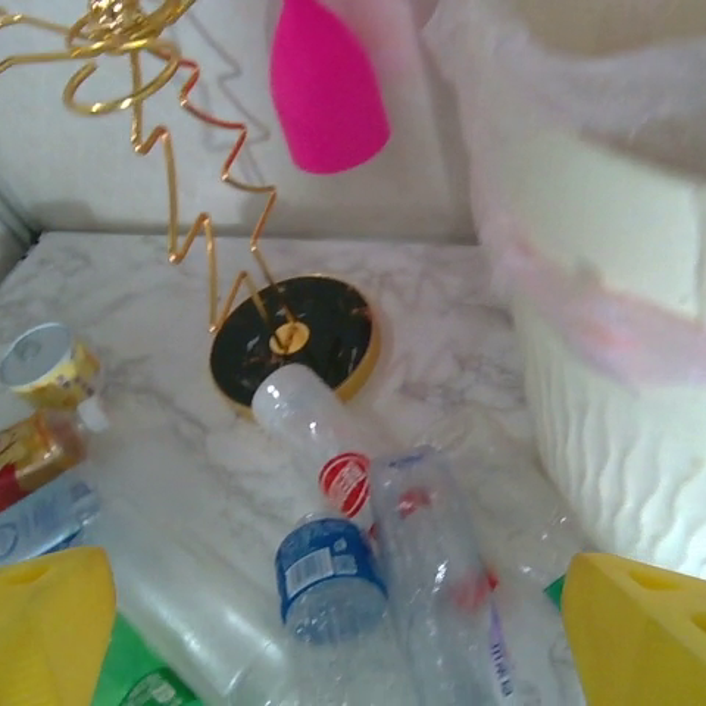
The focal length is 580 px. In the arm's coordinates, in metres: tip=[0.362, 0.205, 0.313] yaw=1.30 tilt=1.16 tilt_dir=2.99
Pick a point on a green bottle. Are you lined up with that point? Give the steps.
Green bottle: pixel (137, 677)
Going straight down, the gripper lands: below the picture
Error right in the picture ≈ -0.187 m
Error up in the picture ≈ 0.045 m
Picture right, in the arm's axes = (cos(yaw), sin(yaw)) = (cos(1.30), sin(1.30)) = (0.267, 0.964)
Picture up, in the arm's axes = (-sin(yaw), cos(yaw)) = (-0.964, 0.267)
Move = error right × picture right + error up × picture up = -0.187 × (0.267, 0.964) + 0.045 × (-0.964, 0.267) = (-0.093, -0.168) m
New position = tip + move = (0.362, 0.205) + (-0.093, -0.168) = (0.269, 0.037) m
Distance to move = √((-0.093)² + (-0.168)²) = 0.192 m
Lined up (within 0.02 m)? 0.192 ≥ 0.02, so no
